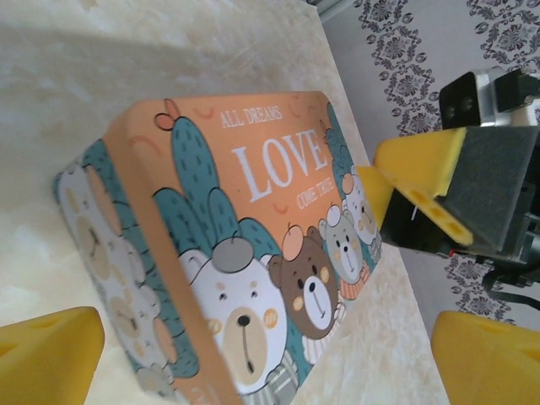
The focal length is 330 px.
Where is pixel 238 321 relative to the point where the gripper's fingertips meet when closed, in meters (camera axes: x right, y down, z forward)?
(-0.010, 0.007, 0.026)

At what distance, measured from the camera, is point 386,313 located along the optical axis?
0.401m

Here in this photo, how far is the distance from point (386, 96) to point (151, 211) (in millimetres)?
498

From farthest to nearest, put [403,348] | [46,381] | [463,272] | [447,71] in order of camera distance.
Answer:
[463,272] > [447,71] > [403,348] > [46,381]

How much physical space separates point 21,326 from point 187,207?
56 mm

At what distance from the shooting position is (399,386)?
38.0 cm

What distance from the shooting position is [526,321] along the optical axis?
47.7 centimetres

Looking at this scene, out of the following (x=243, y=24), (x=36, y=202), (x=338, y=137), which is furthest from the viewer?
(x=243, y=24)

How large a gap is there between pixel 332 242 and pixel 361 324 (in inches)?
7.84

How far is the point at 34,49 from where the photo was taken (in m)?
0.161

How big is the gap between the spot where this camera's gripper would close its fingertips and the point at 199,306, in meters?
0.027

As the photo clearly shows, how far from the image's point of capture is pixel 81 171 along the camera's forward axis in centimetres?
13.1

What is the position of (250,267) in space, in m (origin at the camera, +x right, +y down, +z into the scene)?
(-0.006, 0.025, 0.132)

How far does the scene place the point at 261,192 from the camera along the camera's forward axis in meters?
0.150

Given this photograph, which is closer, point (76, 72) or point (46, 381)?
point (46, 381)

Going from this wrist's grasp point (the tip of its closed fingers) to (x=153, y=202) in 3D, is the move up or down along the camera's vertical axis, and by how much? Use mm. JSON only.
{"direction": "up", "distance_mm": 35}

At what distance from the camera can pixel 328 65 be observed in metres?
0.460

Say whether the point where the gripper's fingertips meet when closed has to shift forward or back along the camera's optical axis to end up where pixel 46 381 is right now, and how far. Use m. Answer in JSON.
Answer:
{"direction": "back", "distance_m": 0.022}

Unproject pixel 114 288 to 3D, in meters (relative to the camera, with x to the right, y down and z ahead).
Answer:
(-0.066, 0.037, 0.144)

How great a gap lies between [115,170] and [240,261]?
0.184ft

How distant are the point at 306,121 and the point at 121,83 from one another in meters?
0.113

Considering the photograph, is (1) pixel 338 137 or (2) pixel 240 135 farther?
(1) pixel 338 137

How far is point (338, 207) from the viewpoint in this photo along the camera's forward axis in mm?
206

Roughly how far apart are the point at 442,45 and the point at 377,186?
32.6 cm

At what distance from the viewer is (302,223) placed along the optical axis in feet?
0.558

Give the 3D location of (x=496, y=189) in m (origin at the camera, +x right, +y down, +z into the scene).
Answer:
(0.103, -0.007, 0.146)

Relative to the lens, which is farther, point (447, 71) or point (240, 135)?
point (447, 71)
